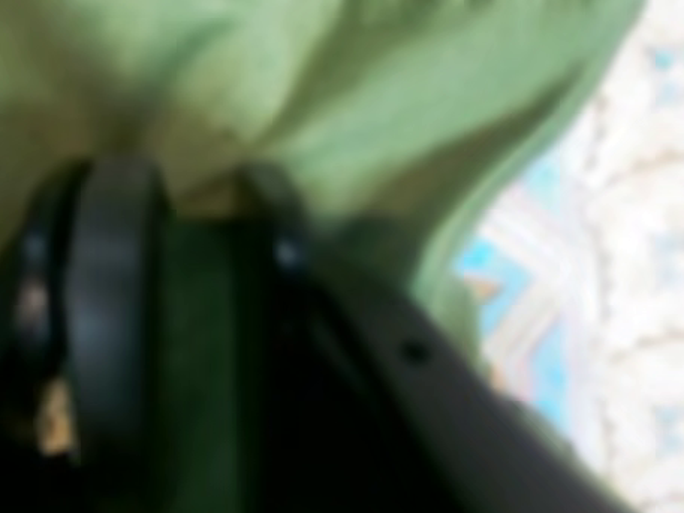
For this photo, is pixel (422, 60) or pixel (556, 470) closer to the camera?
pixel (556, 470)
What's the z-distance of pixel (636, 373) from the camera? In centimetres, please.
14.6
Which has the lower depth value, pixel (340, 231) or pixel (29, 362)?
pixel (29, 362)
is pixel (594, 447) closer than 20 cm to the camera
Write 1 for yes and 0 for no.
1
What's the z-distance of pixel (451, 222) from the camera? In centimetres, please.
12.0
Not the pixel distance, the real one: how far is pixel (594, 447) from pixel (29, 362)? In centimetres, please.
10.1
